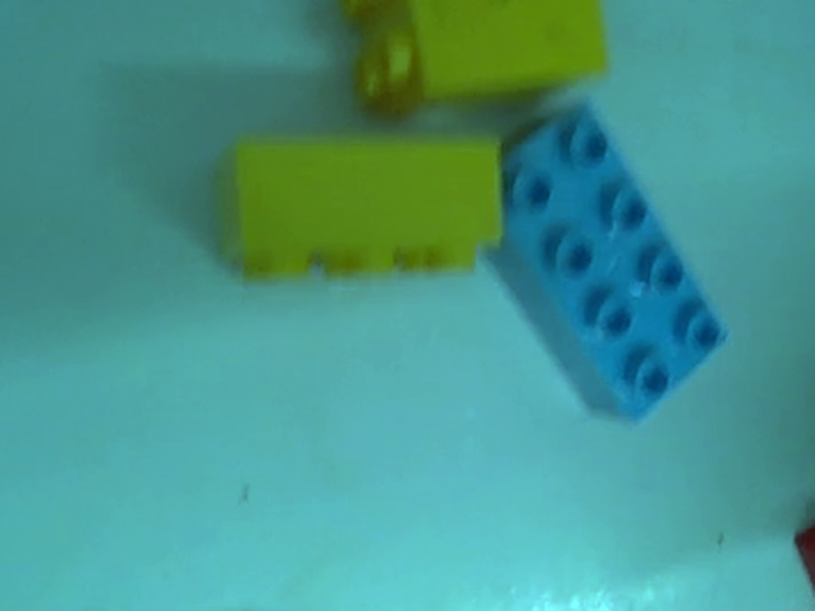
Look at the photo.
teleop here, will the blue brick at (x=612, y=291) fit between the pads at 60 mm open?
Yes.
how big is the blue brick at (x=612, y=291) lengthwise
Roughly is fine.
62 mm.
